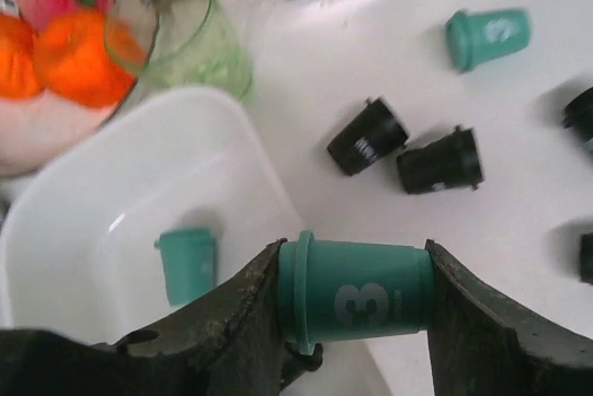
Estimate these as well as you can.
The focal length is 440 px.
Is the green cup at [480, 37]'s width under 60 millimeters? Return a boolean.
true
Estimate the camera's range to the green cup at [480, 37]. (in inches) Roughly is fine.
10 inches
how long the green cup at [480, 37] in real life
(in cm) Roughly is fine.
5 centimeters
